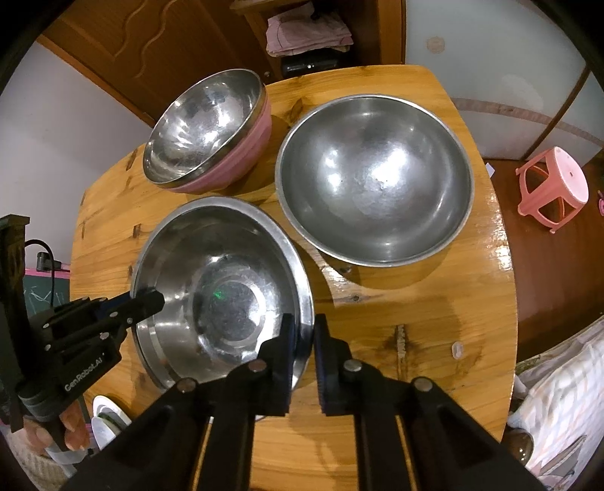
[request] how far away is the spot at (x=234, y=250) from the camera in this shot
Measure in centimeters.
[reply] 16.4
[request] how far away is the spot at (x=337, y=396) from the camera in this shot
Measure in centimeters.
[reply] 6.6
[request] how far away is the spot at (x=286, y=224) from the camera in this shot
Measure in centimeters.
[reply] 17.9
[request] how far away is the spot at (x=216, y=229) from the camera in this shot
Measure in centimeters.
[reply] 15.5
